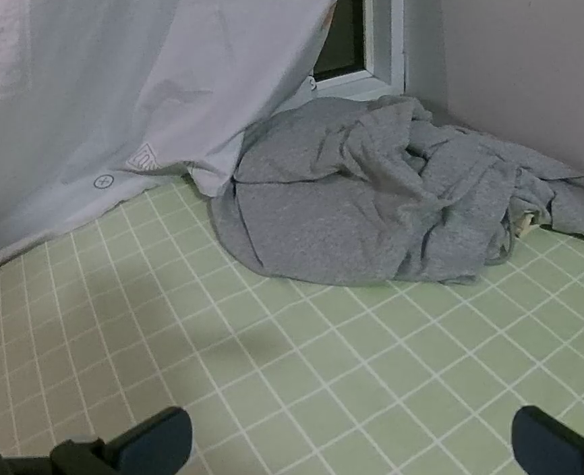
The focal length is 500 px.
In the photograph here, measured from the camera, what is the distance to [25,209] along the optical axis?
1.738 ft

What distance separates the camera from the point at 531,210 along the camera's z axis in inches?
17.83

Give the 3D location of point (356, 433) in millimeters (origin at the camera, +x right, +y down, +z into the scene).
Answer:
(47, 149, 358)

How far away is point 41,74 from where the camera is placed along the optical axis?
0.446 meters

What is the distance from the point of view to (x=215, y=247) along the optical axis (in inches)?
19.95

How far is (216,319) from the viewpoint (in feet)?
1.460

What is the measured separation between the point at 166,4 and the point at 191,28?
0.123ft

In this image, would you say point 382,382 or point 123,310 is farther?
point 123,310

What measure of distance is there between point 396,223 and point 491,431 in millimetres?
197

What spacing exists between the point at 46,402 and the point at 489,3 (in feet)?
1.963

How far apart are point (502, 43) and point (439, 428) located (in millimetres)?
396

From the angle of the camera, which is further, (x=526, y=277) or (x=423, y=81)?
(x=423, y=81)

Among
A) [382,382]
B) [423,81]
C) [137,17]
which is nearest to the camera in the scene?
[382,382]

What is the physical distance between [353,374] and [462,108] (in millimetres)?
358

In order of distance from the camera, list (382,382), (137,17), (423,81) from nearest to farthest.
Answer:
(382,382) → (137,17) → (423,81)

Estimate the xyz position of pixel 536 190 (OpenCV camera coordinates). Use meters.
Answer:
(0.244, -0.051, 0.461)

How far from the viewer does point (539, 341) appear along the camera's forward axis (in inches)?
15.80

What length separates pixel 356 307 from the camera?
44.1 cm

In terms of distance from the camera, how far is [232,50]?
1.585 ft

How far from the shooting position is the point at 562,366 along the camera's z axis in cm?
37.9

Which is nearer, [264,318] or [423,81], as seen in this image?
[264,318]

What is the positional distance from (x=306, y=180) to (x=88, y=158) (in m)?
0.256

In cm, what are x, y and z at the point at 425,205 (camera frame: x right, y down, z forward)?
(11.6, -2.9, 42.8)
